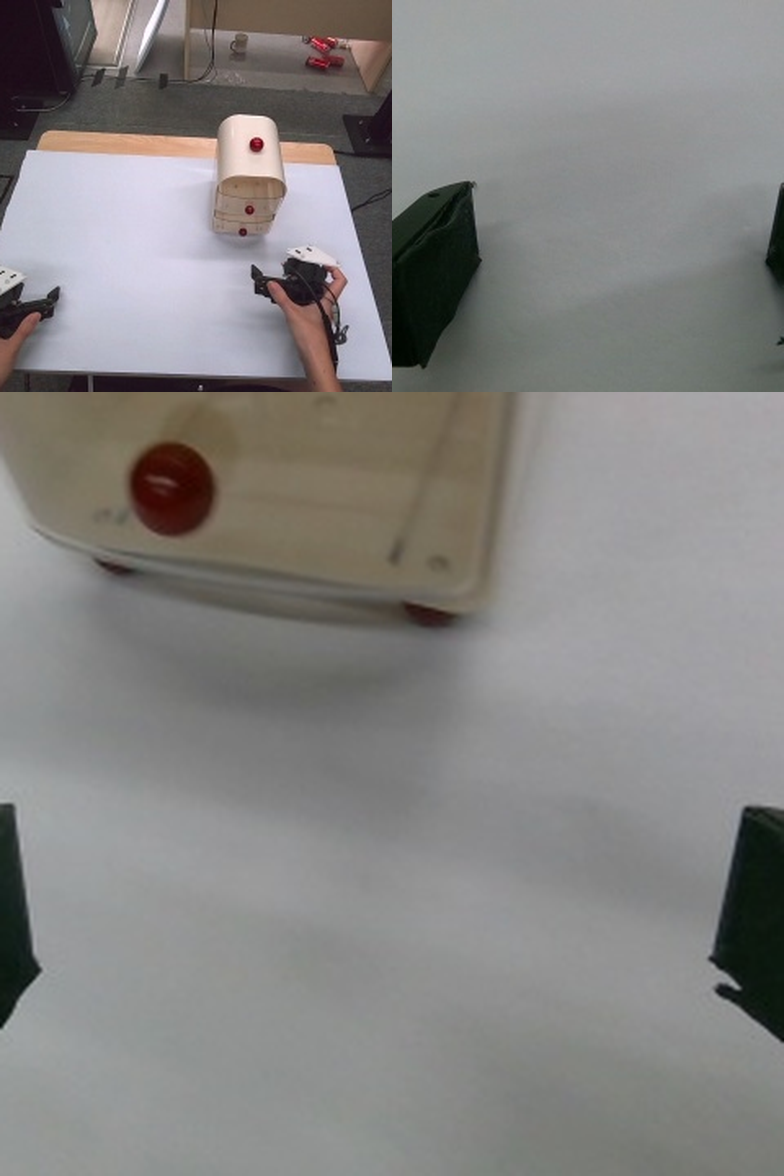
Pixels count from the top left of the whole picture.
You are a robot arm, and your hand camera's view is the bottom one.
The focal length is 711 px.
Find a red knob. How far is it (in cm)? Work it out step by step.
Location: (171, 488)
Edge pixels: (132, 488), (214, 488)
Span in pixels = 214 - 132 = 82 px
Real span: about 2.0 cm
Depth = focal length * real span / span in pixels = 711 * 2.0 / 82 = 17.3 cm
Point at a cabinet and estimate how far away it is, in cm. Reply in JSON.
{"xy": [308, 504], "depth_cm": 19.2}
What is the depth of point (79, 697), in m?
0.188
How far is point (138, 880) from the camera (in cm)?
15.8
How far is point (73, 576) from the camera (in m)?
0.214
